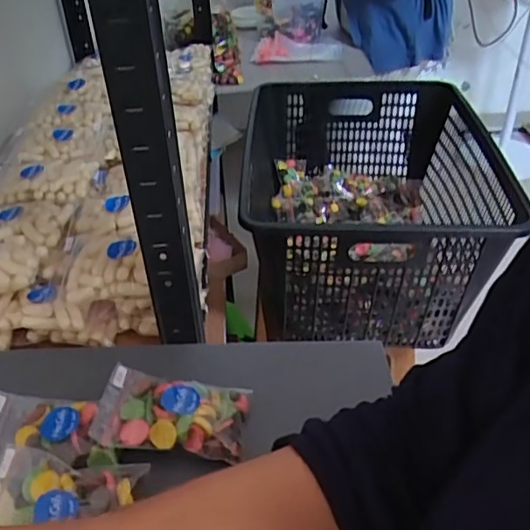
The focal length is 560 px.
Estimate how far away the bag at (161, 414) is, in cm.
42.6
